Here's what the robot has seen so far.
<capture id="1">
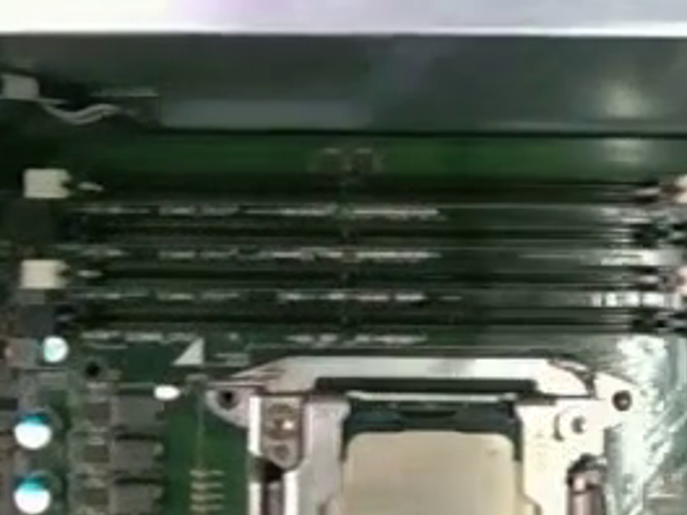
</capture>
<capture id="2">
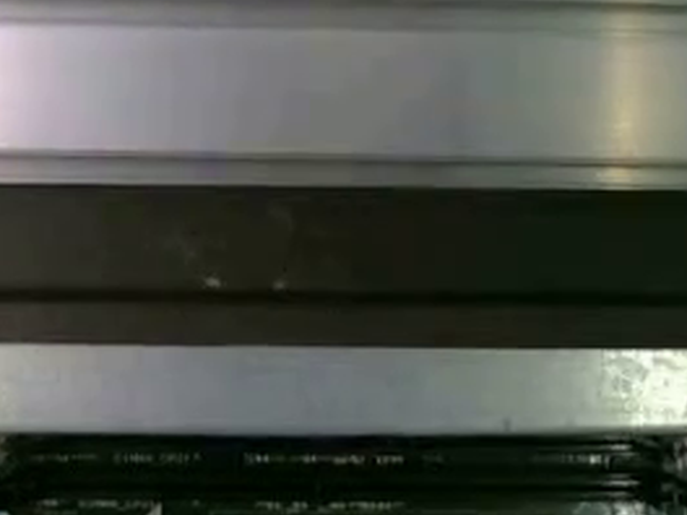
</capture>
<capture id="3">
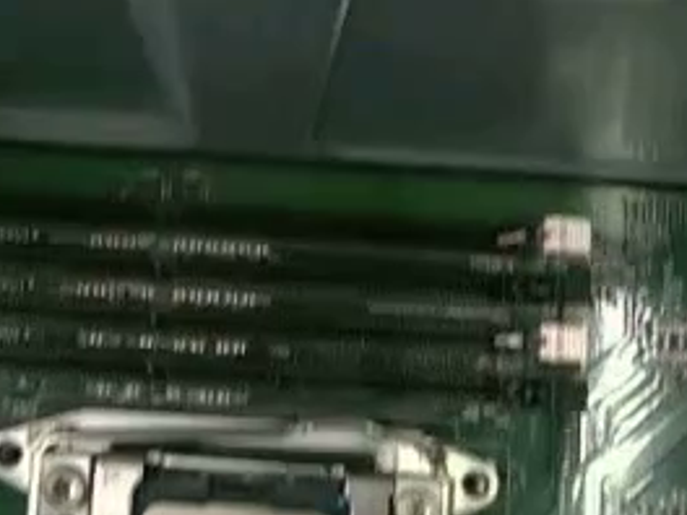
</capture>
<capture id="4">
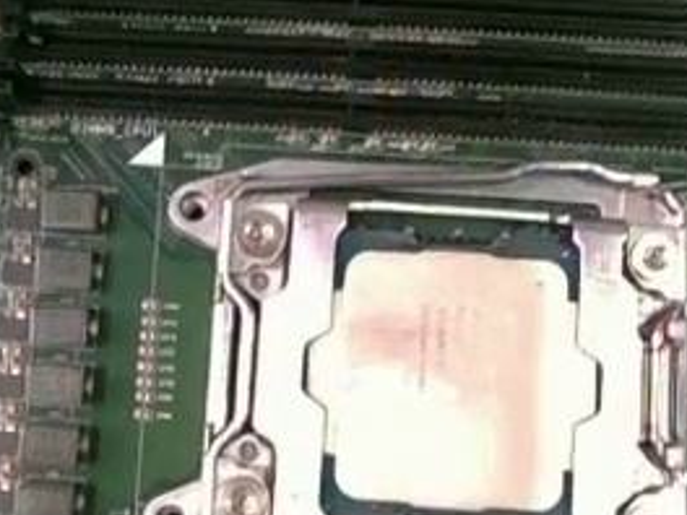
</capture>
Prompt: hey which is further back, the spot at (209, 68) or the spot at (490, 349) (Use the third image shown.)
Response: spot at (490, 349)

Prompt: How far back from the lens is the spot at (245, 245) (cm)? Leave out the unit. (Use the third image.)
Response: 21.1

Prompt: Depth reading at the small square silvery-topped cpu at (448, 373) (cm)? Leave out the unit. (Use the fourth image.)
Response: 17.8

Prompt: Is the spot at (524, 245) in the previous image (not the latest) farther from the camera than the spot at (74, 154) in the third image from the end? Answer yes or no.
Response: no

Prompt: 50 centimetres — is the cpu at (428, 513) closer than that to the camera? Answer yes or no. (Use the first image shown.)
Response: yes

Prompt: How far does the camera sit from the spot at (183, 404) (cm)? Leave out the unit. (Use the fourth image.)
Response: 18.3

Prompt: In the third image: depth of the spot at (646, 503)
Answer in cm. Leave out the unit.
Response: 21.5

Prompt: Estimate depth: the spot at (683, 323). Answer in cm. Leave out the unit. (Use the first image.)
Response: 23.9

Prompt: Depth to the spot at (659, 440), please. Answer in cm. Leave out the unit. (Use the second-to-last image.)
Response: 21.7

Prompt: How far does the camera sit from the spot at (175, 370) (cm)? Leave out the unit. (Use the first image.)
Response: 24.4

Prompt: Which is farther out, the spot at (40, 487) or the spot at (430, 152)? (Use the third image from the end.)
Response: spot at (430, 152)

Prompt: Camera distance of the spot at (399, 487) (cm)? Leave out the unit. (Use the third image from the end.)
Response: 22.6

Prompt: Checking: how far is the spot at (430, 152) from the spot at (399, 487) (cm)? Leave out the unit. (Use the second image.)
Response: 8.1

